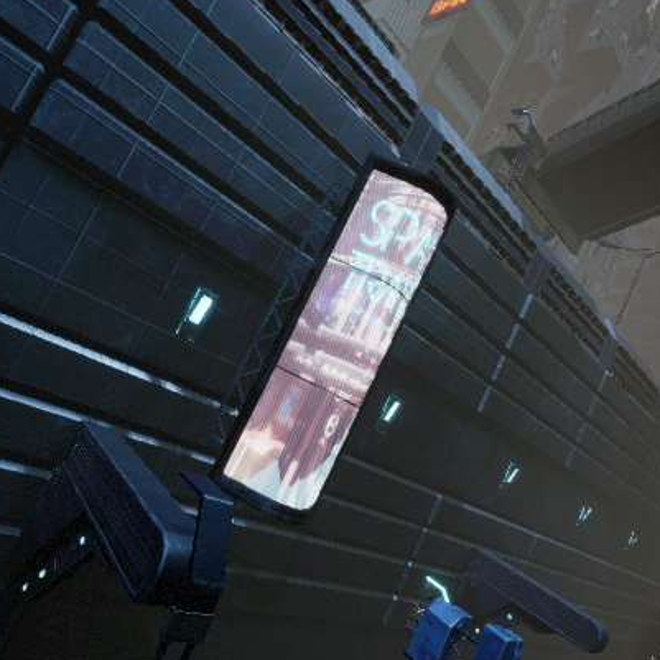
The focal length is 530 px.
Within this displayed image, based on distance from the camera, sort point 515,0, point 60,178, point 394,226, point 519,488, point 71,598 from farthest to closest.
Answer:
point 515,0 > point 519,488 > point 394,226 > point 71,598 > point 60,178

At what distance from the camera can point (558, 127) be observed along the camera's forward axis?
50537 mm

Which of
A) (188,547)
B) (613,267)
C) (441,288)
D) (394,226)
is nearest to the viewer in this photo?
(188,547)

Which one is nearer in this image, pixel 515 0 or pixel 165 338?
pixel 165 338

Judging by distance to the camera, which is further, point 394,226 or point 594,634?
point 594,634

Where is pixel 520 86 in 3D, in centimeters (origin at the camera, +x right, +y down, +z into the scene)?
(1830, -2361, 5198)

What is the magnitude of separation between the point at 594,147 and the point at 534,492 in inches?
465

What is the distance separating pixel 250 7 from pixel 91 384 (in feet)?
20.9

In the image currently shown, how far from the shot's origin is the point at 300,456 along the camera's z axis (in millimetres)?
10691

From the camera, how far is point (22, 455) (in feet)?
24.3

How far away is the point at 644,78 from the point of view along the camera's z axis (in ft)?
144

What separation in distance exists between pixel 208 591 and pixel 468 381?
1049 centimetres

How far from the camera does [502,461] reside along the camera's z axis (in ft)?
52.4

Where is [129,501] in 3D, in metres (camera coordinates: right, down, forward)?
(-2.31, 1.95, 5.91)

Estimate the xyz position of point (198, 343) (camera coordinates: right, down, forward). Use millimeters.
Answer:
(-2300, 223, 8989)

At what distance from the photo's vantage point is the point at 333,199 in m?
9.91

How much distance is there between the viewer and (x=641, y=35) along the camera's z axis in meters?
45.6

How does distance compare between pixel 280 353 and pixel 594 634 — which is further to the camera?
pixel 594 634

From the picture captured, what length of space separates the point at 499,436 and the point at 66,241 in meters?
12.7

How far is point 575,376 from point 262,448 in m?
11.9

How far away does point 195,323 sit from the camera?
29.0 feet

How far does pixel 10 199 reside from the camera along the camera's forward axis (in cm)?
683

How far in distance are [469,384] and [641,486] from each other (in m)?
13.7
